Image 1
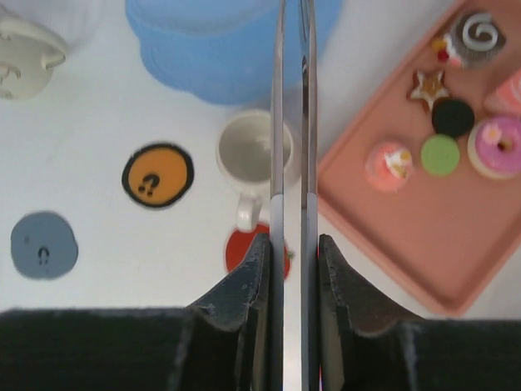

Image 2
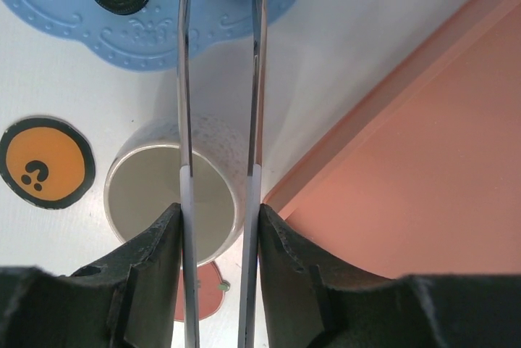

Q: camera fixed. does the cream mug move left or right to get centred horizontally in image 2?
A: right
